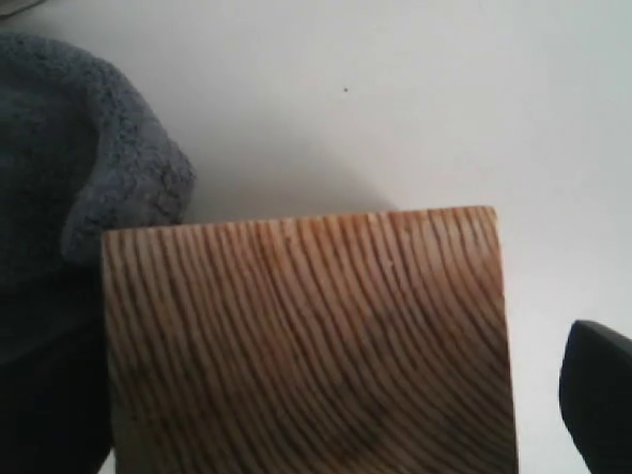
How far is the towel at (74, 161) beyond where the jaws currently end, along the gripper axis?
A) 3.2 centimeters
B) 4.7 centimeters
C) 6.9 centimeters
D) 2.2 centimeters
B

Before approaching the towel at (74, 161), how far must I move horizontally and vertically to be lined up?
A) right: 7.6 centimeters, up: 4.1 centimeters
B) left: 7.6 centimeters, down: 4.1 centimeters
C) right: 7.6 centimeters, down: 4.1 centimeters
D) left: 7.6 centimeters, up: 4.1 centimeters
D

